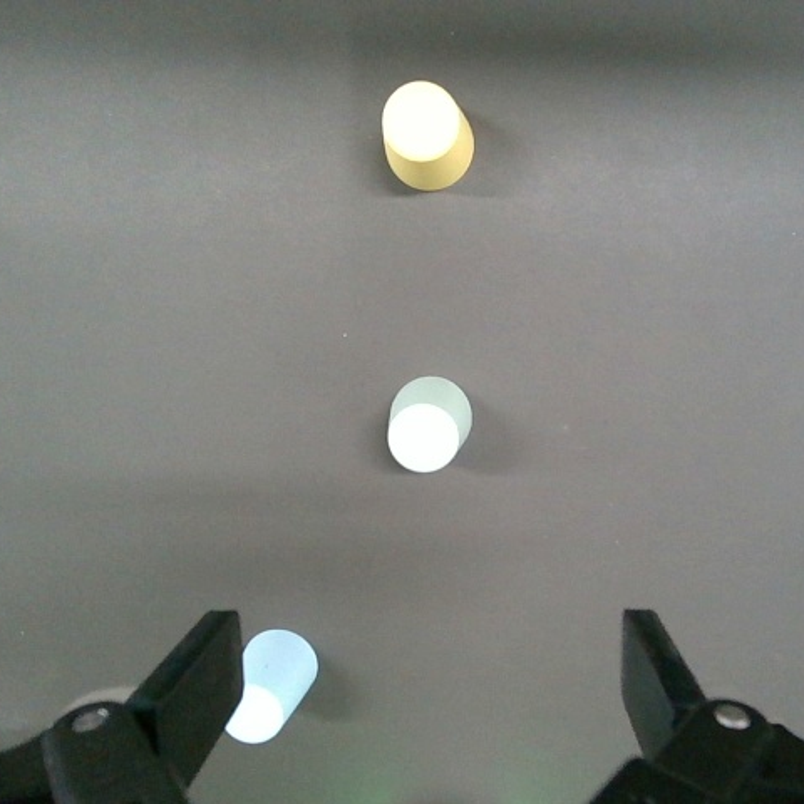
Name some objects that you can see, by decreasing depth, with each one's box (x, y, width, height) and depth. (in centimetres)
- light blue cylinder: [226, 630, 92, 114], 59.1 cm
- light blue cylinder: [387, 377, 85, 97], 50.6 cm
- yellow cylinder: [382, 80, 92, 111], 46.9 cm

